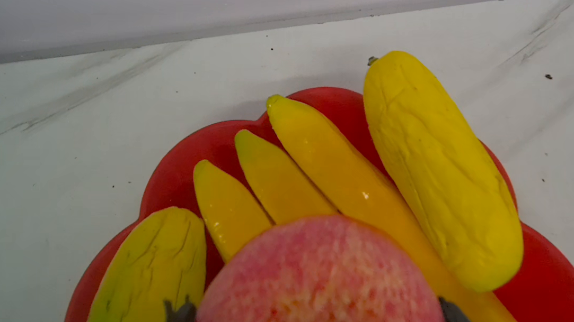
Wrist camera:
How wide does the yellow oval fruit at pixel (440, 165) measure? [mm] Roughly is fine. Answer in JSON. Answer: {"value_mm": 45}
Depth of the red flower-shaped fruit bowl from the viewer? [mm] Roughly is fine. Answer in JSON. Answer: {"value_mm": 176}
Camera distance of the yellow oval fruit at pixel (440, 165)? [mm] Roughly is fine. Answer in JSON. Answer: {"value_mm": 169}
